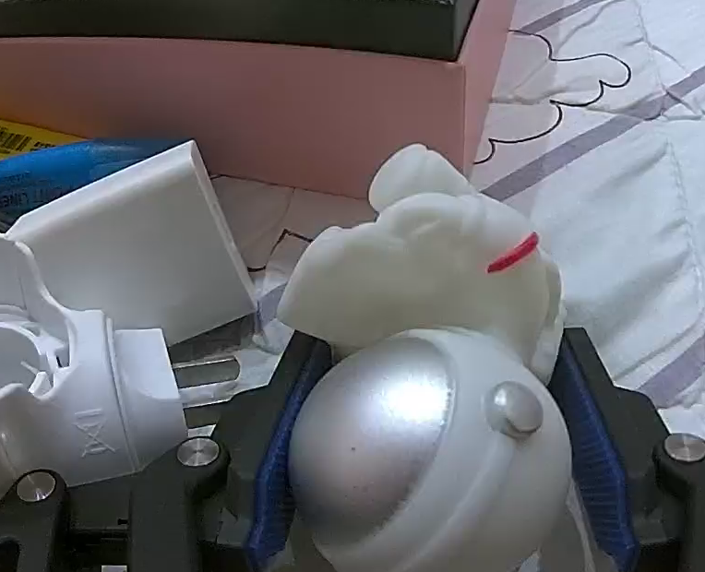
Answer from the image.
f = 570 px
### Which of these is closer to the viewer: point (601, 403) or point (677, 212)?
Point (601, 403)

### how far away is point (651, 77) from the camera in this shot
Approximately 16.1 cm

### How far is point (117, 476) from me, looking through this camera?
Approximately 8.1 cm

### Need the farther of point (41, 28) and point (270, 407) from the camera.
Point (41, 28)

